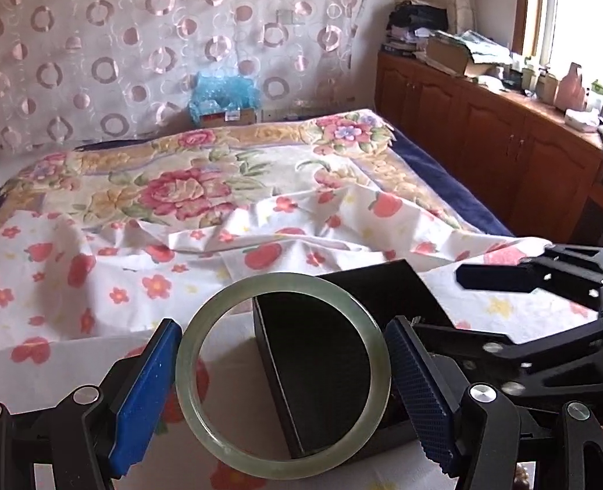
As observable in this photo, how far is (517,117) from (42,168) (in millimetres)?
1828

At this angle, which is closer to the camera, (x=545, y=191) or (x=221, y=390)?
(x=221, y=390)

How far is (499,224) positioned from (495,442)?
1014 mm

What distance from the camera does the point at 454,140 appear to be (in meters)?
1.612

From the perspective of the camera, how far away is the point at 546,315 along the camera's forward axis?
306 mm

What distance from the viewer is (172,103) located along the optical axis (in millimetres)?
1772

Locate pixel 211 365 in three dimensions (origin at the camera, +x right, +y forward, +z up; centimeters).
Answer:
(-6.9, 26.2, -9.5)

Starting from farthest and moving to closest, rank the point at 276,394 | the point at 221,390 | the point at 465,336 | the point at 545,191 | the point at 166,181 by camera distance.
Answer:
the point at 545,191, the point at 166,181, the point at 221,390, the point at 276,394, the point at 465,336

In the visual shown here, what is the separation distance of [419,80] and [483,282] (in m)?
1.856

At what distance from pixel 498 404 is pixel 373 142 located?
1.276 m

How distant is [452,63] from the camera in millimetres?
1478

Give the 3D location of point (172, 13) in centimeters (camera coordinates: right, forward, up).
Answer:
(-65.1, 146.5, 118.4)

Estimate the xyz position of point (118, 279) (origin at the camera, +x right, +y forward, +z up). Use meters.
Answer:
(-0.324, 0.577, -0.064)

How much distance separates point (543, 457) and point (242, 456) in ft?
0.289

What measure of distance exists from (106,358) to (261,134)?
1115 mm

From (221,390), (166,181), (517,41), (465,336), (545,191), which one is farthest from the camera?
(517,41)

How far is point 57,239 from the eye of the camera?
2.400 feet

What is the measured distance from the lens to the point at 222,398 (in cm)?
24.1

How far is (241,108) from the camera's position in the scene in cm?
177.8

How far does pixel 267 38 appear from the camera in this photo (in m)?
1.730

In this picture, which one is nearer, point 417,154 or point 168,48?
point 417,154

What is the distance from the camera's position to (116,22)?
1371 mm
